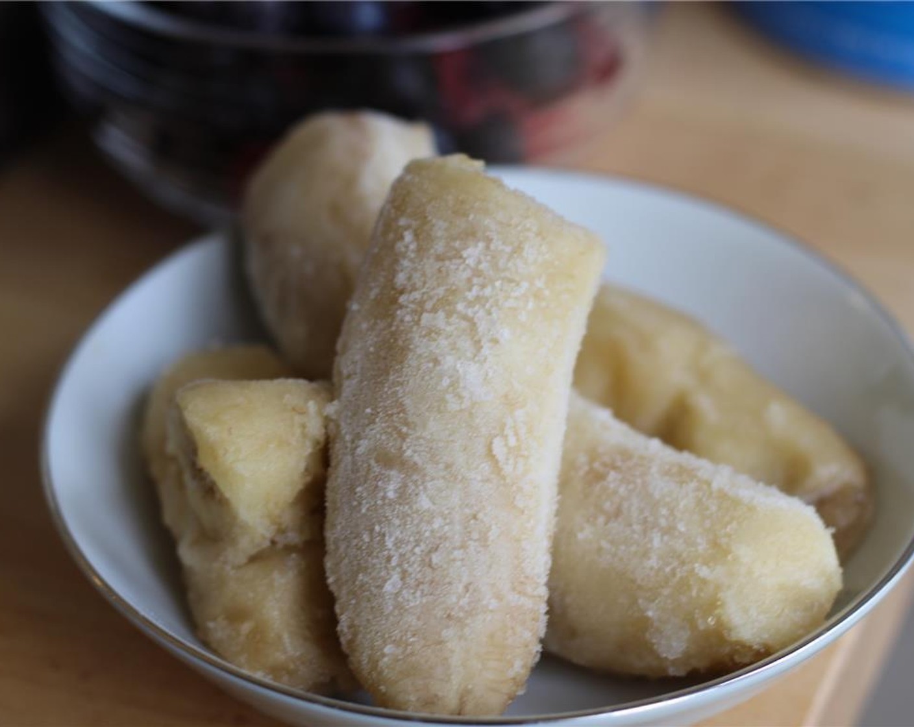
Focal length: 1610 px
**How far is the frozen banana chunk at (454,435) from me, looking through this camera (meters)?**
0.248

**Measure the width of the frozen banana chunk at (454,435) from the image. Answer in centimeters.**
3.6

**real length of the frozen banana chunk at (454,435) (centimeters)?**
8.5

